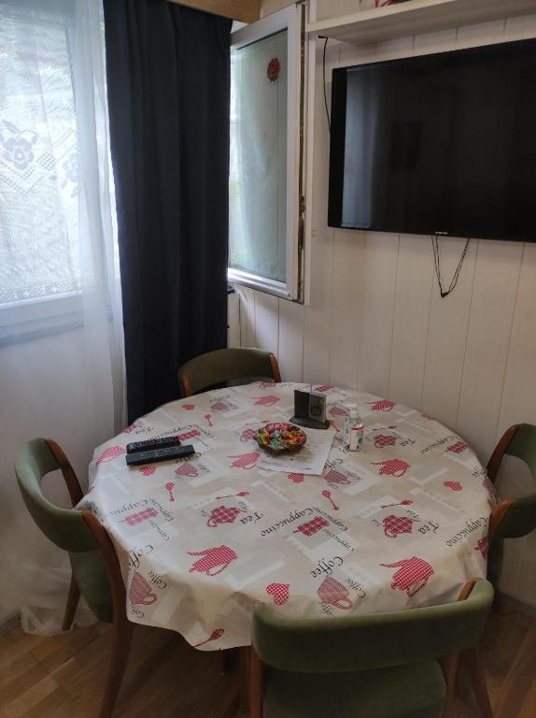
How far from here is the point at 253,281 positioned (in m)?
2.57

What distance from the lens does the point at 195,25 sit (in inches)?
88.8

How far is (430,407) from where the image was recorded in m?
2.27

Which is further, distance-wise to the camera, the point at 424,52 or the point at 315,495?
the point at 424,52

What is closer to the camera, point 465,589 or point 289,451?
point 465,589

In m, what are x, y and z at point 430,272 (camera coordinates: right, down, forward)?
(0.64, -0.34, 2.13)

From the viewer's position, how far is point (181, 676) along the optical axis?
1900mm

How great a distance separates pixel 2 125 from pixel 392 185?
1.37m

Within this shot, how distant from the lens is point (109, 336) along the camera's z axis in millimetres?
2264

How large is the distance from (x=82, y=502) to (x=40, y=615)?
32.4 inches

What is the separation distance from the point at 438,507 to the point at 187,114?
186cm

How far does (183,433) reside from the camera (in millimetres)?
1965

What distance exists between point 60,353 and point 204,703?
1347 mm

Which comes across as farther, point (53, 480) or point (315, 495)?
point (53, 480)

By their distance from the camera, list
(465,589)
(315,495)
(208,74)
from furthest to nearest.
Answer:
1. (208,74)
2. (315,495)
3. (465,589)

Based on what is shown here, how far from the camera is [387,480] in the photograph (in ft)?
5.55

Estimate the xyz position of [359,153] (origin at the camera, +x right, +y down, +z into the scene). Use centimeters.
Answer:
(36, -80, 212)

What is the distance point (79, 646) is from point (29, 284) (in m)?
1.35

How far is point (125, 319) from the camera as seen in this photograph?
7.43ft

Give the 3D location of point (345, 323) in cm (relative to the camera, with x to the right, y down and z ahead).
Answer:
(35, -16, 247)

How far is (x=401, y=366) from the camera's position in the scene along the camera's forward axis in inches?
91.3

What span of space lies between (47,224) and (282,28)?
1.15 meters

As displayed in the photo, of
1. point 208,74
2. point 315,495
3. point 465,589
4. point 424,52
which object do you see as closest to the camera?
point 465,589
